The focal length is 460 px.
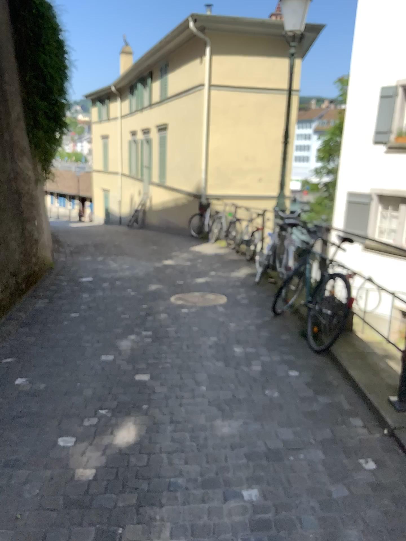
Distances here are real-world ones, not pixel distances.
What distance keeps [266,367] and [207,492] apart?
5.05ft

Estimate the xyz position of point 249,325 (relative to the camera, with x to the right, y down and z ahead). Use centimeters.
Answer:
(46, 57, 464)

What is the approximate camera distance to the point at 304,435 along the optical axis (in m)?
2.56

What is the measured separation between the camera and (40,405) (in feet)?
9.61

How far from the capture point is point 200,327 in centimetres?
455

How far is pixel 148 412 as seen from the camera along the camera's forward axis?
2842 millimetres

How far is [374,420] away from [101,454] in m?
1.58

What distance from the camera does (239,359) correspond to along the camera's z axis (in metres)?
3.72

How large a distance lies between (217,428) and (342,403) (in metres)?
0.86

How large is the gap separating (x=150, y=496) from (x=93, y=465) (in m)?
0.39

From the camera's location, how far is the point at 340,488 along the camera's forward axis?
2.12 m

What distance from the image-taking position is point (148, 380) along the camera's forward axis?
130 inches

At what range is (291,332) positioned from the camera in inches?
175

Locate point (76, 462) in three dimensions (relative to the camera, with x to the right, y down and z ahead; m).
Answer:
(-0.65, 0.99, 2.32)

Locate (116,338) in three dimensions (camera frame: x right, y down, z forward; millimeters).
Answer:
(-809, 640, 4223)

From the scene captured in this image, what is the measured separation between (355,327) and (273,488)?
8.03ft

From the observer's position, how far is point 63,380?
331 centimetres
